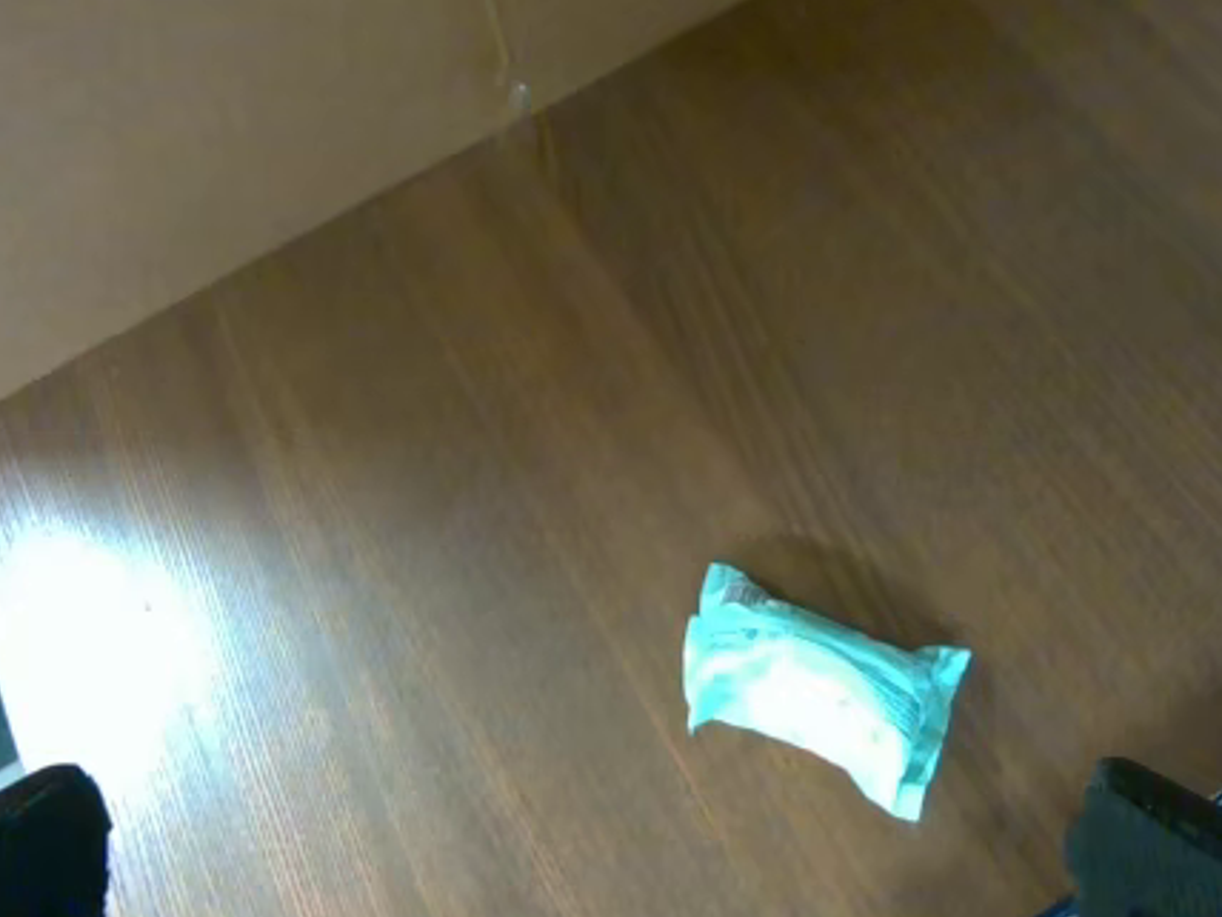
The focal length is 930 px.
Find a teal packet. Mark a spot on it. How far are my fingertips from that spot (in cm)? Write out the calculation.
Where the fingertips would meet: at (615, 816), depth ≈ 9.5 cm
Teal packet: at (798, 681), depth ≈ 39.0 cm
Ahead = object depth - fingertip depth = 39.0 - 9.5 = 29.5 cm
Right of the fingertips ≈ 7.4 cm
Down from the fingertips ≈ 4.7 cm
Total distance = sqrt(ahead^2 + right^2 + down^2) = sqrt(29.5^2 + 7.4^2 + 4.7^2) = 30.8 cm
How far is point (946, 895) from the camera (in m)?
0.390
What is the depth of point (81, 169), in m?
0.432
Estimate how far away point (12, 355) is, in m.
0.502
